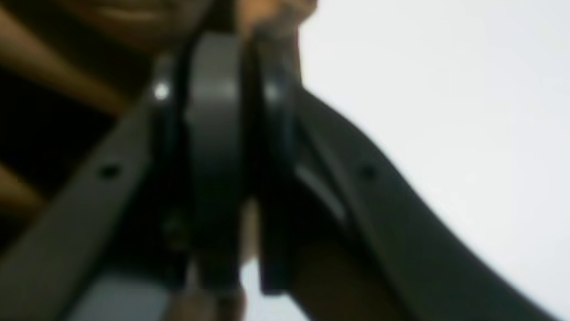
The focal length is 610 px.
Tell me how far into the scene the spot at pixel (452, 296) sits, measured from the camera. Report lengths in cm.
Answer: 6.4 cm
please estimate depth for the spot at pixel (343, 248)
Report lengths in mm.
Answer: 77 mm
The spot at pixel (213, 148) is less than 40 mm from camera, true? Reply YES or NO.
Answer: NO
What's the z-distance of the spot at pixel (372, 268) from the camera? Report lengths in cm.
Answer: 7.0 cm
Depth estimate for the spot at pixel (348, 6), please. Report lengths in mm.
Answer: 254 mm
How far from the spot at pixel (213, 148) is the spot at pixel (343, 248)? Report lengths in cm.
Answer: 2.7 cm
